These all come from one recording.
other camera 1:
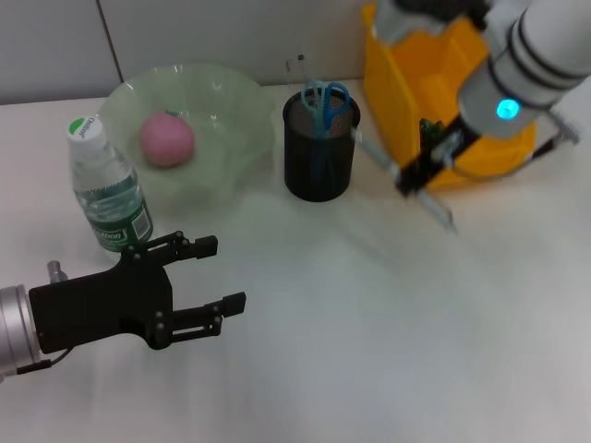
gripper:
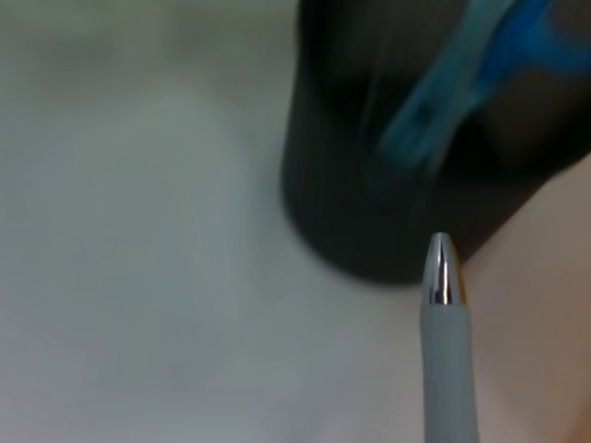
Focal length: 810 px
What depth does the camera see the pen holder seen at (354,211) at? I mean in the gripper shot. about 10.1 inches
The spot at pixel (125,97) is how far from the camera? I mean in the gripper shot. about 12.5 inches
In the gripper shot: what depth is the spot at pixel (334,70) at about 10.1 inches
